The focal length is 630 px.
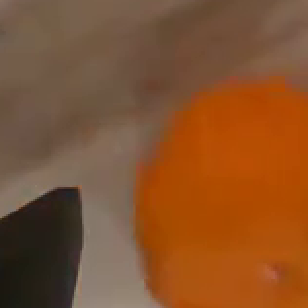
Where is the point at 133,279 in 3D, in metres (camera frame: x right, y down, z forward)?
(-0.004, 0.025, 0.131)

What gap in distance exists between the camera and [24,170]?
0.119 meters

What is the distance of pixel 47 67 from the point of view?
0.359ft

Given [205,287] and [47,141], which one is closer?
[205,287]

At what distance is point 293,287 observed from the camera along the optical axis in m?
0.093

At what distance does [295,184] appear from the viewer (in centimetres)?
9.0

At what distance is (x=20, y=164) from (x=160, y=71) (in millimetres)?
31

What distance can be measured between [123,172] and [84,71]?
0.069ft

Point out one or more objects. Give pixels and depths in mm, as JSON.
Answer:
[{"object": "small orange fruit", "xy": [264, 213], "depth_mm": 90}]

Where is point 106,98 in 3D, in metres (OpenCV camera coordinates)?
(-0.008, -0.010, 0.112)

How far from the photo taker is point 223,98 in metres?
0.101

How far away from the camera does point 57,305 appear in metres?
0.095

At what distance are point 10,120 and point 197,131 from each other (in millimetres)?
37

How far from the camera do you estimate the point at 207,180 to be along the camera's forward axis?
9.2 cm

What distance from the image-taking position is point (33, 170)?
0.390 ft
